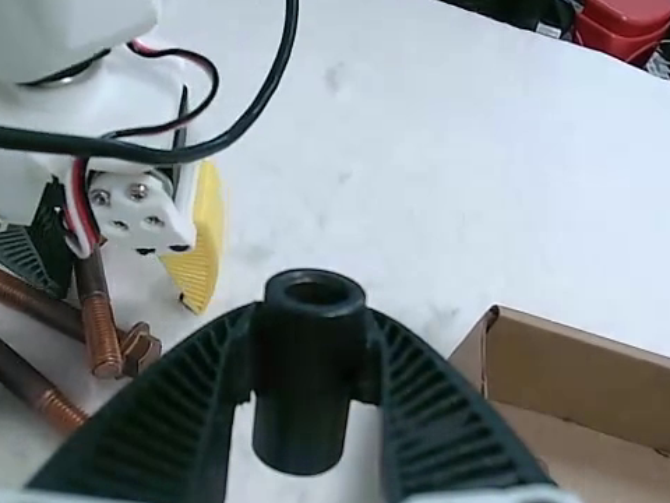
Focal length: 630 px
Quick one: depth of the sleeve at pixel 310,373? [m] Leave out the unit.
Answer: 0.121
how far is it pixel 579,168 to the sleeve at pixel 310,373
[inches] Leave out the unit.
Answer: 12.6
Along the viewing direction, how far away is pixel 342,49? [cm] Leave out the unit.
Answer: 40.6
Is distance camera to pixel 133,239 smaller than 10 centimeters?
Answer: no
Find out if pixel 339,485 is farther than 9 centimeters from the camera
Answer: yes
